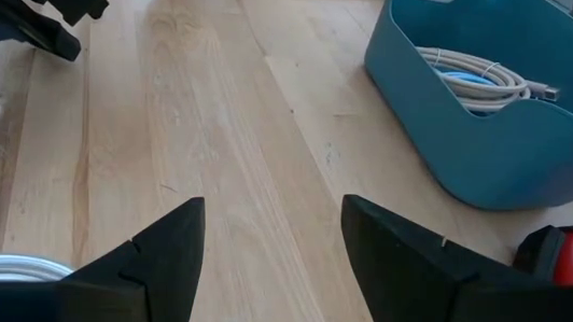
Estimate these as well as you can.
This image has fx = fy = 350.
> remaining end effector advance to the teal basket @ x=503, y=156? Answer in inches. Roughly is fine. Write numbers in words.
Six inches.
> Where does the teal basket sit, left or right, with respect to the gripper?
Right.
